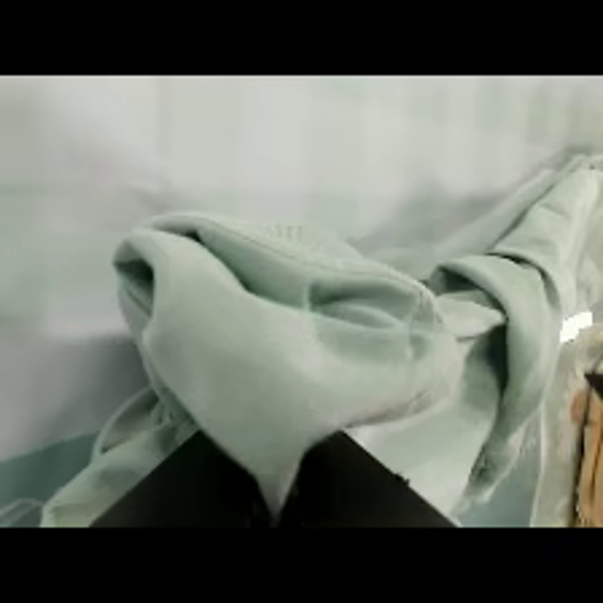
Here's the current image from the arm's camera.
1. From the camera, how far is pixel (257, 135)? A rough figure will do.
24 centimetres.
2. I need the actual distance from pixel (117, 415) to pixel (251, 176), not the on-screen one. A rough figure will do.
10 centimetres.
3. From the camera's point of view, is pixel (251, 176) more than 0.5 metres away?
No.
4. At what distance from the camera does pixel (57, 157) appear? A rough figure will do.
18 centimetres.
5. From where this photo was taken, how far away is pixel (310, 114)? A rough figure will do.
26 centimetres.
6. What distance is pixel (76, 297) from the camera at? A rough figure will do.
19 centimetres.
